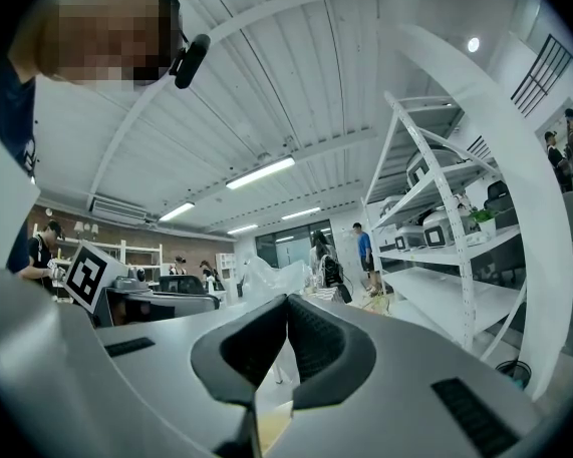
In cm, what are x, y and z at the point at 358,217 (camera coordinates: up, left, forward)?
(37.5, -253.2, 498.0)

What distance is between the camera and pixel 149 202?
2.889m

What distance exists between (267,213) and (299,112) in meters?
3.229

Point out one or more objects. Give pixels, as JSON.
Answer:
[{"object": "pale translucent mass", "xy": [260, 275]}, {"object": "tan strip", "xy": [270, 425]}]

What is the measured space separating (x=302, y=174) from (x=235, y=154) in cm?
149.1

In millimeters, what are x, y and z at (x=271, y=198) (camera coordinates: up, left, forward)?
(823, 414, 4069)

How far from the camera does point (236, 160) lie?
7.767 feet

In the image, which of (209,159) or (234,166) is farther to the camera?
(234,166)

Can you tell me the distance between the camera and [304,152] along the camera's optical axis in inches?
88.70

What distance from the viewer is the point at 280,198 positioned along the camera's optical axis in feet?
13.636

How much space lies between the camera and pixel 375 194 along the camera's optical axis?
1.917m

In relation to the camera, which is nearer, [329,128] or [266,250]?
[329,128]

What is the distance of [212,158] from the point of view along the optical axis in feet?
7.181

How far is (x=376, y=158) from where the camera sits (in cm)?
251.5

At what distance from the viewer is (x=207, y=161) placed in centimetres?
223.0

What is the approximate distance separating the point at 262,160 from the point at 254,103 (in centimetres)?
71.2

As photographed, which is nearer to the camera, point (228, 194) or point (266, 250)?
point (228, 194)

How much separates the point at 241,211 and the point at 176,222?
230.3 cm
